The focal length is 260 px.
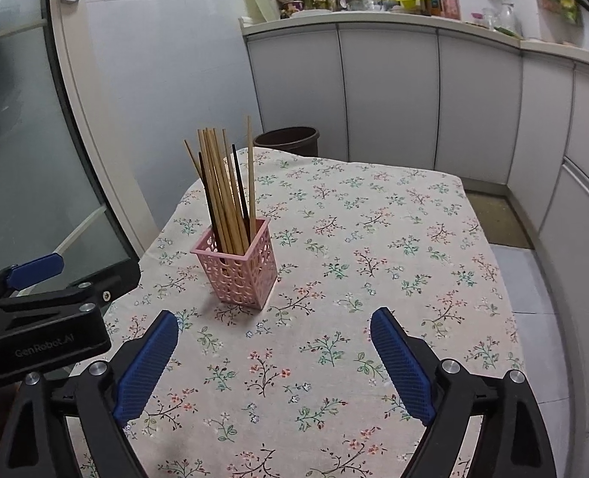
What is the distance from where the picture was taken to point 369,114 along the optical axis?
991mm

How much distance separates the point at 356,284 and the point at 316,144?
722 millimetres

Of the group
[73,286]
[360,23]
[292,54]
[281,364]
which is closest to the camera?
[73,286]

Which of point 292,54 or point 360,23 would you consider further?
point 292,54

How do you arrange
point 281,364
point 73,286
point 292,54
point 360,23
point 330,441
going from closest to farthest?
point 73,286
point 330,441
point 281,364
point 360,23
point 292,54

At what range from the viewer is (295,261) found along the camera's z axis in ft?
1.33

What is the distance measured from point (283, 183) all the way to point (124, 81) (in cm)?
47.6

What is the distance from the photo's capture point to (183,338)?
31.1 cm

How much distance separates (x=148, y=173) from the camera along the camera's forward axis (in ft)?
1.96

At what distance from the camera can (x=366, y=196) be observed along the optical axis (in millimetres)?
516

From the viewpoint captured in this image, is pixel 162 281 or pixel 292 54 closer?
pixel 162 281

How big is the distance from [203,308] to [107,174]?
11.12 inches

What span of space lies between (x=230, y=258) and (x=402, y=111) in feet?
3.28

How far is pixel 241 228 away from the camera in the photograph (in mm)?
331

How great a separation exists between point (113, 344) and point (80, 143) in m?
0.32

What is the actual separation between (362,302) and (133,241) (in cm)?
41.4

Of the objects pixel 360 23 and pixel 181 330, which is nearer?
pixel 181 330

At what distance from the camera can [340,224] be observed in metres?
0.46

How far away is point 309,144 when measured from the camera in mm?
914

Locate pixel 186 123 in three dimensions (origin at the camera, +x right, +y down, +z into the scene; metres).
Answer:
(-0.321, -0.352, 0.700)

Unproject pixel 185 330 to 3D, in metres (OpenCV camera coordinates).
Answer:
(-0.147, 0.125, 0.322)

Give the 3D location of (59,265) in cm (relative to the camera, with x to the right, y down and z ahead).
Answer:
(-19.7, 2.2, 15.7)

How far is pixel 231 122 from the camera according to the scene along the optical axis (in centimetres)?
93.1
